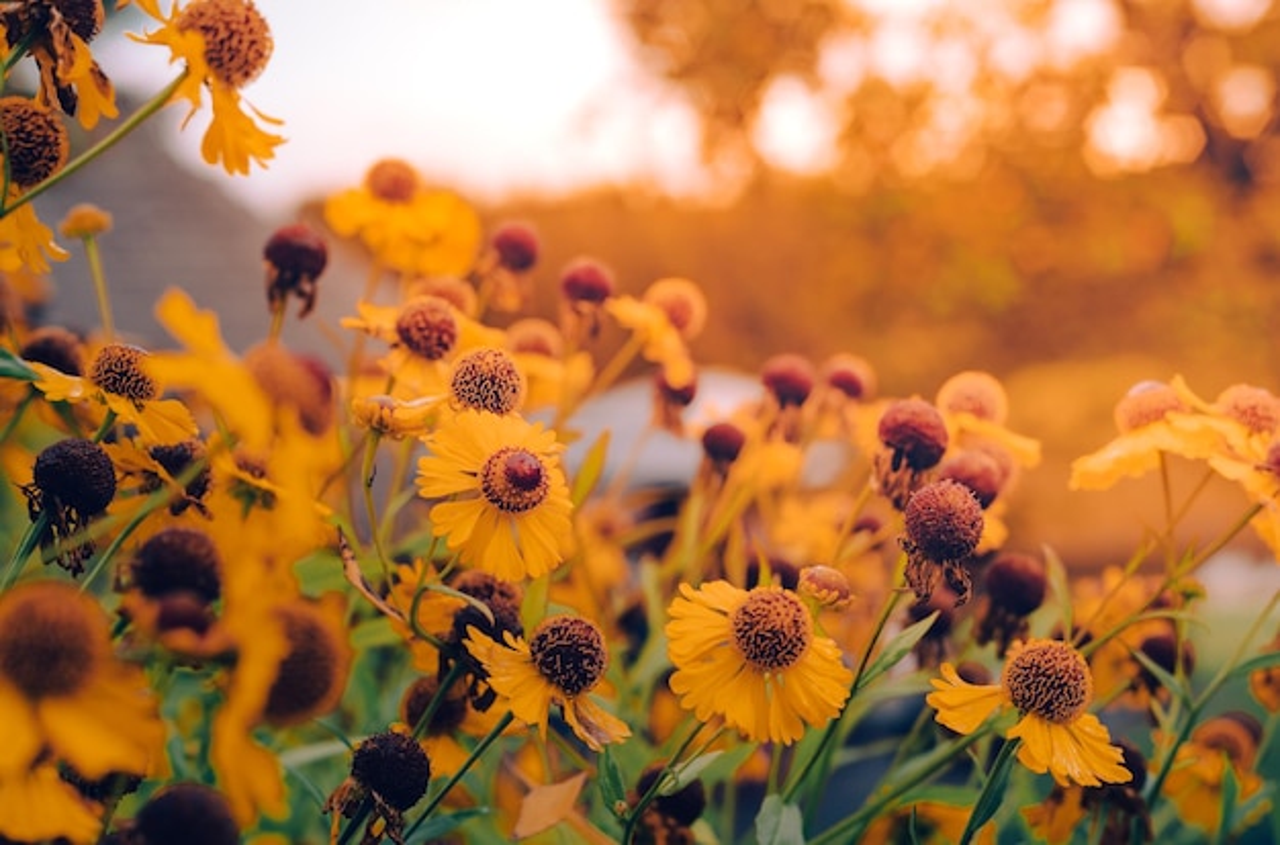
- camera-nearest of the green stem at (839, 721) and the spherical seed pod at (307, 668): spherical seed pod
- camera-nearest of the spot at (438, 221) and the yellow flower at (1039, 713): yellow flower at (1039, 713)
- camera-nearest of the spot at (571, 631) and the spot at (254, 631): spot at (254, 631)
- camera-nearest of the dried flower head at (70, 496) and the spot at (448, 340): dried flower head at (70, 496)
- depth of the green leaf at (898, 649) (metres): 0.364
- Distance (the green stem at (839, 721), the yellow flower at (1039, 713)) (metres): 0.052
